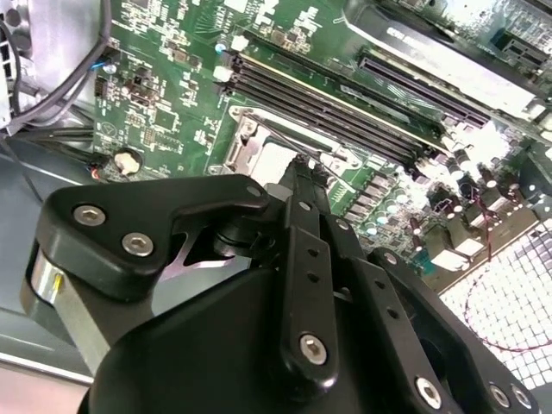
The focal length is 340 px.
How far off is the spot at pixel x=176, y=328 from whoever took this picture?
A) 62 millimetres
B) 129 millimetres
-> A
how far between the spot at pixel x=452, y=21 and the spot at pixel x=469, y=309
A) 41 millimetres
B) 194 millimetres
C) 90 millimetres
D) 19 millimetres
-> B
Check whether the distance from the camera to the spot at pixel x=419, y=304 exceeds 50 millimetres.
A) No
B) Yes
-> B
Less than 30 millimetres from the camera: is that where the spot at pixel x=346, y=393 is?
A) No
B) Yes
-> A
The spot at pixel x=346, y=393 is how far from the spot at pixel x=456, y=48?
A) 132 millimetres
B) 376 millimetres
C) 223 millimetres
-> A
